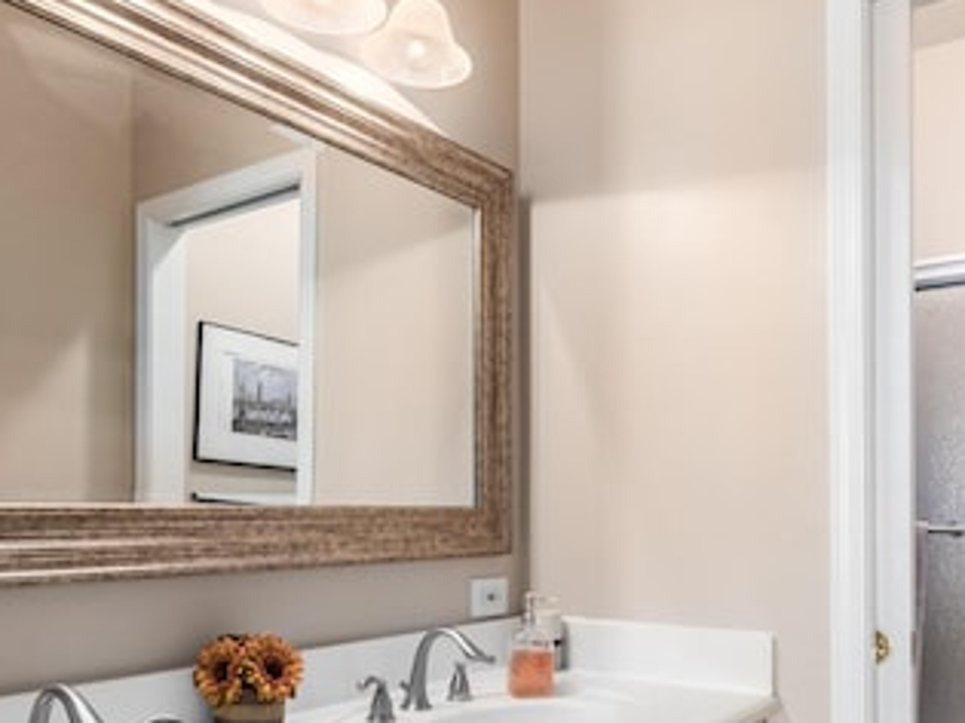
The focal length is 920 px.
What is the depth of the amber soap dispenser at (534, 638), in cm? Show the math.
Opposite edges: (531, 592), (531, 698)
Physical size ~ 18.1 cm
Size in the image = 698 - 592 = 106 px
Distance = focal length * physical size / size in the image = 920 * 18.1 / 106 = 157.1 cm
